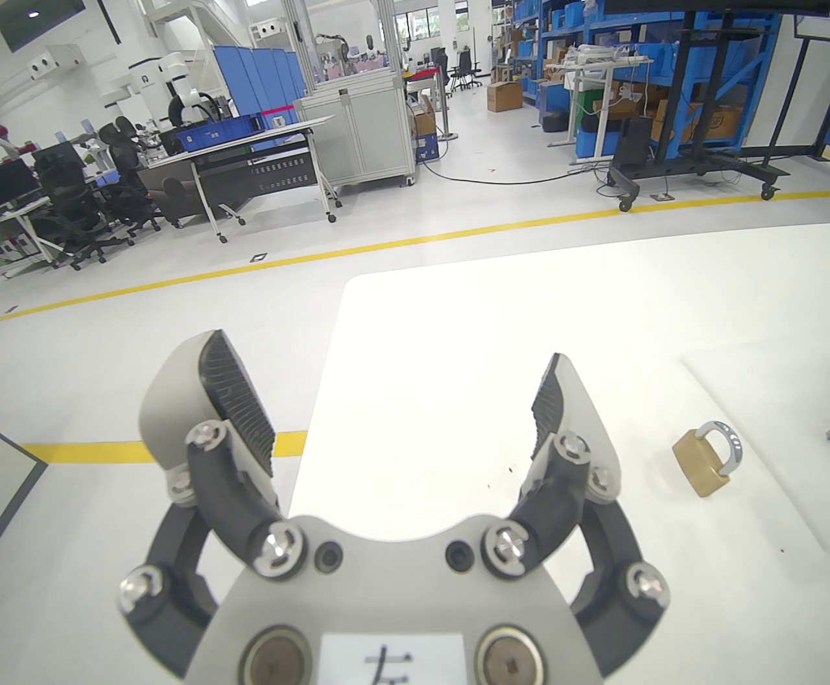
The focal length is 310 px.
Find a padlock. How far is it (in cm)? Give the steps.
Position in the image: (698, 460)
Opposite edges: (694, 430), (728, 482)
Apparent size = √((728 − 694)² + (482 − 430)²) = 62 px
Actual size ≈ 4.3 cm
Depth = focal length × actual size ÷ apparent size = 310 × 4.3 ÷ 62 = 21.5 cm
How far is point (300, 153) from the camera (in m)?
2.440
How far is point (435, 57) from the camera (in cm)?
514.5
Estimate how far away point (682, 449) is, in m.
0.248
